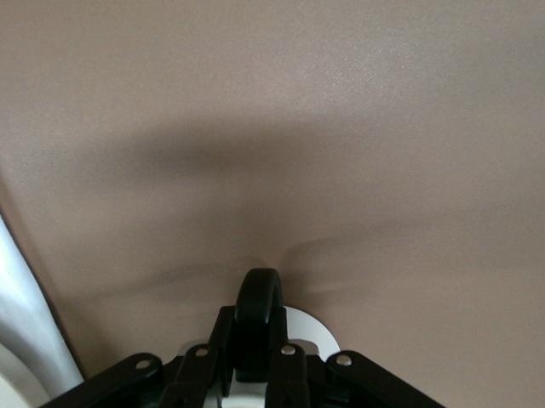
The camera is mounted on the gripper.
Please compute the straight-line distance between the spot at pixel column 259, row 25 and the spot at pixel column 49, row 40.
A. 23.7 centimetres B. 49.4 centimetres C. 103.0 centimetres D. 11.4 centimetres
D

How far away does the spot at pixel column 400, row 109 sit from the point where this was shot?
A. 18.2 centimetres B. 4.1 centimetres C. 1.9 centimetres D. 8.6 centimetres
A

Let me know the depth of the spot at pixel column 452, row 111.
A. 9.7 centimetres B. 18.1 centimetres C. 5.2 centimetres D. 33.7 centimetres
B

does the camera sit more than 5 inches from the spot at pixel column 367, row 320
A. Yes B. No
A

